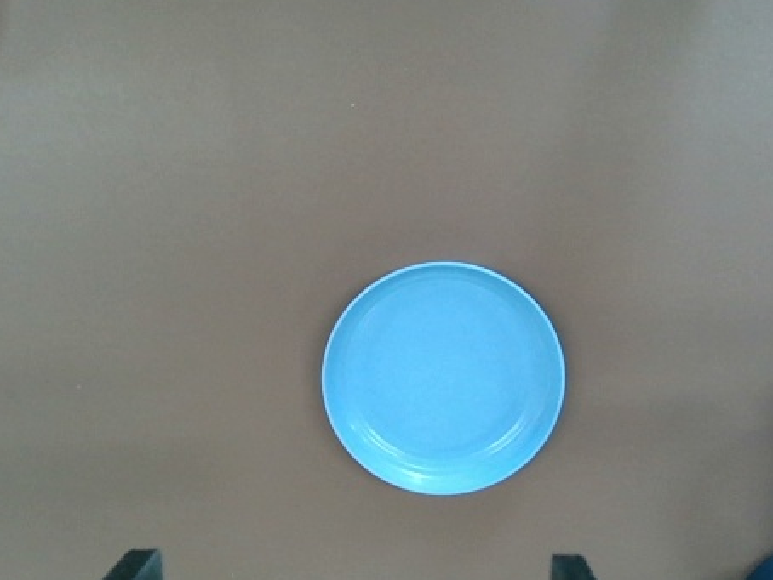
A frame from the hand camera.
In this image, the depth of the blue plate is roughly 22in.
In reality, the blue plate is 8in wide.
